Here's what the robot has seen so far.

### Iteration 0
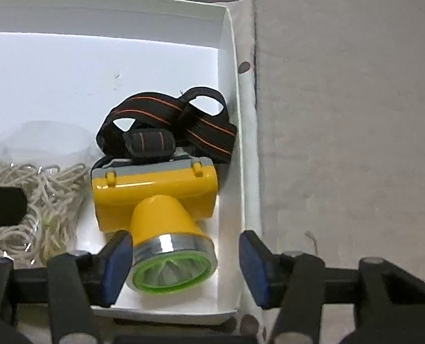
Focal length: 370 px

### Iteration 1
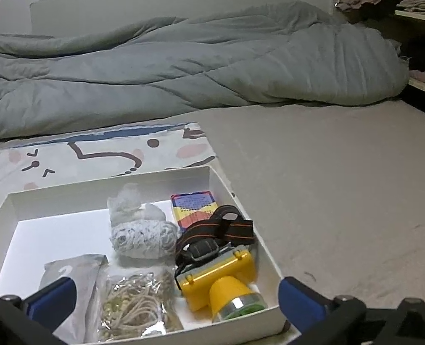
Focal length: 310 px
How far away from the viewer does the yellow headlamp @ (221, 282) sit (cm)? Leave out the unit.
27.0

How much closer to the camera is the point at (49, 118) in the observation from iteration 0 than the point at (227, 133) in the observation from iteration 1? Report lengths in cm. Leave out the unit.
45.3

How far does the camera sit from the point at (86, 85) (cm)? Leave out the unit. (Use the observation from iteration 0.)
30.2

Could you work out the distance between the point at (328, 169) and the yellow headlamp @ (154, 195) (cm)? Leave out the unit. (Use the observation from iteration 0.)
17.5

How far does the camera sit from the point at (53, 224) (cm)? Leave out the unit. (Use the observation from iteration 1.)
41.2

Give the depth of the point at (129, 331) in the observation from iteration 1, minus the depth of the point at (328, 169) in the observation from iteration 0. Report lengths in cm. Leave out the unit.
-6.9

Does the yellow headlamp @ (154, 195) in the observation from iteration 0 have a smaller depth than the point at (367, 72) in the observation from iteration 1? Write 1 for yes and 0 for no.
1

